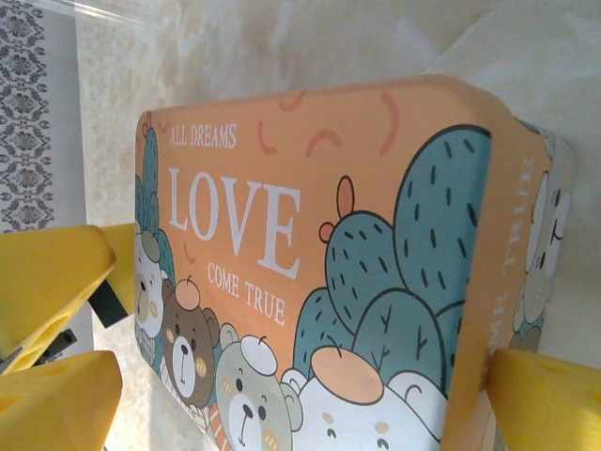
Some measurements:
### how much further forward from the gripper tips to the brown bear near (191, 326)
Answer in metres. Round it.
0.05 m

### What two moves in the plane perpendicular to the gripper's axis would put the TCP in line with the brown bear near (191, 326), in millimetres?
Left 45 mm, then down 27 mm

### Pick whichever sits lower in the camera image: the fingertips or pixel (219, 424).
Pixel (219, 424)

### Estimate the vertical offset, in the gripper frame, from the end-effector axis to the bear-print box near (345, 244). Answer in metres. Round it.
Up 0.03 m

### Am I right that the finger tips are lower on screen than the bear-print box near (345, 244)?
Yes

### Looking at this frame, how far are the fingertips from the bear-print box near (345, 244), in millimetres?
34 mm

